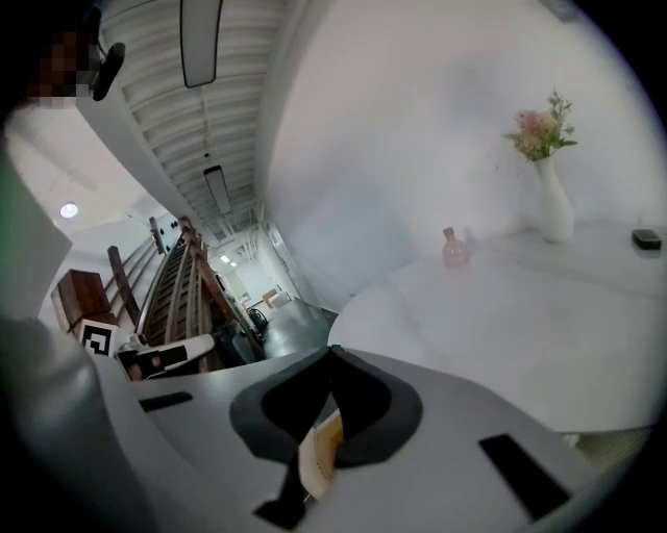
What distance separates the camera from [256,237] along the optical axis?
3.632 metres

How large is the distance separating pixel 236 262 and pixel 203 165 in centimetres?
252.0

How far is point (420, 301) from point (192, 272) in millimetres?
2141

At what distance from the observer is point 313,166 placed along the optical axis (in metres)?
0.987

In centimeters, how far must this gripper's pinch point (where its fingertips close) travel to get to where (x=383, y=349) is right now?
21.9

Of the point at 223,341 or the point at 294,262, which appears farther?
the point at 294,262

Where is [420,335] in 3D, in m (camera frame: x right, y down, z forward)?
(0.163, 0.120, 0.254)

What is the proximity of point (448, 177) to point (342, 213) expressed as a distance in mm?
675

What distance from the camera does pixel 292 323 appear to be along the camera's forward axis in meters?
2.830

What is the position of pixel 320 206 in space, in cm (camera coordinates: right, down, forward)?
(-8.3, -49.7, 117.5)

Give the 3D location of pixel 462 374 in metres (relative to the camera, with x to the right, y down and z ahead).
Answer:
(0.171, 0.136, 0.147)

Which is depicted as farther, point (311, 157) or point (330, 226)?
point (330, 226)

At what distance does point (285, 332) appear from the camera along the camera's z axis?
259.6cm

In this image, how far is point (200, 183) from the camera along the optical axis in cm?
167.0

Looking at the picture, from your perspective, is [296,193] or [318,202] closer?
[318,202]

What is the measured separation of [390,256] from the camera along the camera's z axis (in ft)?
2.815

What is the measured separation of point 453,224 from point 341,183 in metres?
0.654

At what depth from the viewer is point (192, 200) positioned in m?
1.857

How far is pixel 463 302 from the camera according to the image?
10.22 inches

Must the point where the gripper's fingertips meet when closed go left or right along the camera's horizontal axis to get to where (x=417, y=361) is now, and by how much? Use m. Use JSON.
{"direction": "right", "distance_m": 0.142}

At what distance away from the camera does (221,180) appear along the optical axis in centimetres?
149.4

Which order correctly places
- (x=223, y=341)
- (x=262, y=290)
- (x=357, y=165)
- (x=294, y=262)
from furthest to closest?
(x=262, y=290)
(x=294, y=262)
(x=223, y=341)
(x=357, y=165)

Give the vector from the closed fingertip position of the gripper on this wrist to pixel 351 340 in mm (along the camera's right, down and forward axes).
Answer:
(54, 109, 235)

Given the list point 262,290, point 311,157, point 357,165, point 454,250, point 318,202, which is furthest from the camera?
point 262,290

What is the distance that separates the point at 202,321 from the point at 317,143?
1848 mm

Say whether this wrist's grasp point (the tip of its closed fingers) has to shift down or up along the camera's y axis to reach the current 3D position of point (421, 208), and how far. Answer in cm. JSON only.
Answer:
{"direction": "up", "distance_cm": 31.0}

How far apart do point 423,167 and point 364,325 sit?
0.598 metres
